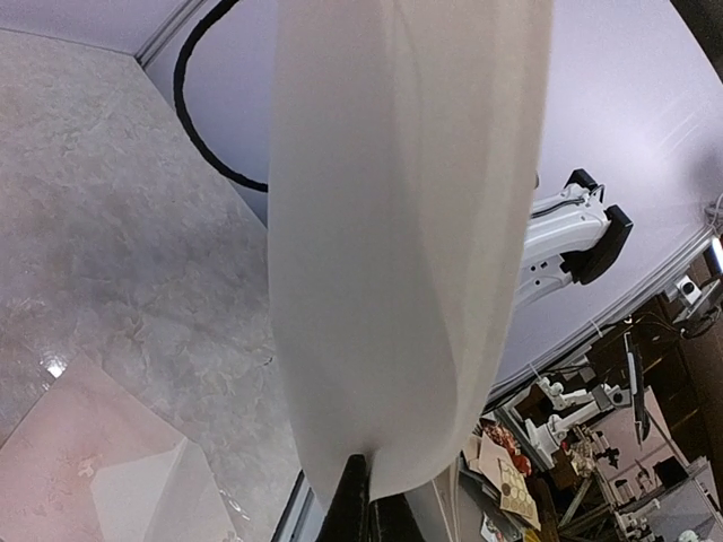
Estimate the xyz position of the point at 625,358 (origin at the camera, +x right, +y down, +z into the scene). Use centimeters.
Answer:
(49.5, 16.3, 62.9)

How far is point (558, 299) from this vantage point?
0.713 meters

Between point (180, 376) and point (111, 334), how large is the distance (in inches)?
2.95

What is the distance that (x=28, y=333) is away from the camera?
22.0cm

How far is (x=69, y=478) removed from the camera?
0.612ft

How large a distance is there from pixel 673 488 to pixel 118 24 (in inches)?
164.95

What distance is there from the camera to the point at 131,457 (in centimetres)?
23.8

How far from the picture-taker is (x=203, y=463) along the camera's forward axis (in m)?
0.290

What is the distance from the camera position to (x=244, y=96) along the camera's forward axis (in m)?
0.696

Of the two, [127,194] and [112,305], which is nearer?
[112,305]

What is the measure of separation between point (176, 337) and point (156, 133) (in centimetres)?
36.7

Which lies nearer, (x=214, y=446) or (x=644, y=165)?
(x=214, y=446)

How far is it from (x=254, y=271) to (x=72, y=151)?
11.84 inches

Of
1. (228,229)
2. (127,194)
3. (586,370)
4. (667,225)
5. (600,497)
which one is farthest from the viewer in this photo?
(600,497)

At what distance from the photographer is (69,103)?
393mm

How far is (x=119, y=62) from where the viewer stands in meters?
0.561

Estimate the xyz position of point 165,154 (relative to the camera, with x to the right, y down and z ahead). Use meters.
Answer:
(-0.299, -0.179, 0.538)
